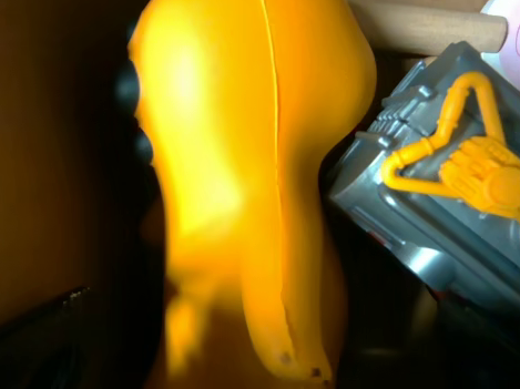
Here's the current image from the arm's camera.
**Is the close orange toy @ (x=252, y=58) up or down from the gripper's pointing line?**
up

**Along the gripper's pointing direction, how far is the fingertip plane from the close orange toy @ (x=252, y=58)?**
1.5 centimetres

